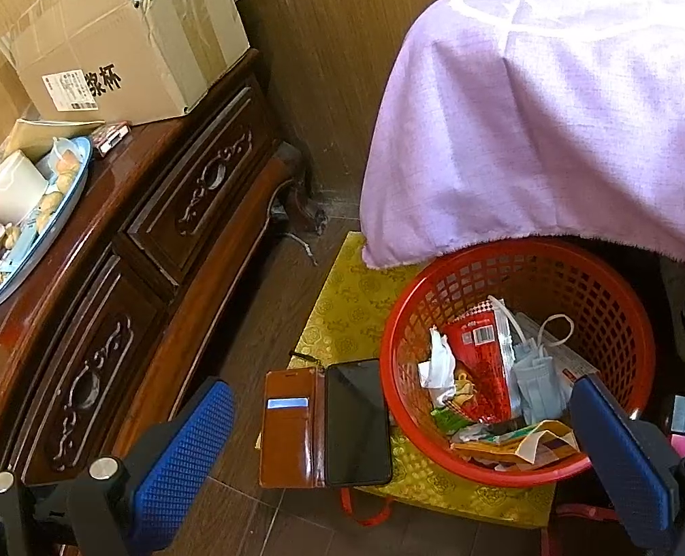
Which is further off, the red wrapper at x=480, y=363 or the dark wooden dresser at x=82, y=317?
That's the dark wooden dresser.
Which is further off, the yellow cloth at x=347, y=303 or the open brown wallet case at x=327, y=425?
That's the yellow cloth.
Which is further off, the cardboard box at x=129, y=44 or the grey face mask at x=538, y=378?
That's the cardboard box.
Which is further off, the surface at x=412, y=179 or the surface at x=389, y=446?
That's the surface at x=389, y=446.
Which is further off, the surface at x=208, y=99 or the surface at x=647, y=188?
That's the surface at x=208, y=99.
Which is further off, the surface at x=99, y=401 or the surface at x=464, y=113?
That's the surface at x=99, y=401.
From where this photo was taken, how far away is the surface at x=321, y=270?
Its depth is about 839 millimetres.
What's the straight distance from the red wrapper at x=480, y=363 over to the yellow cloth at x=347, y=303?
Roughly 257 millimetres.
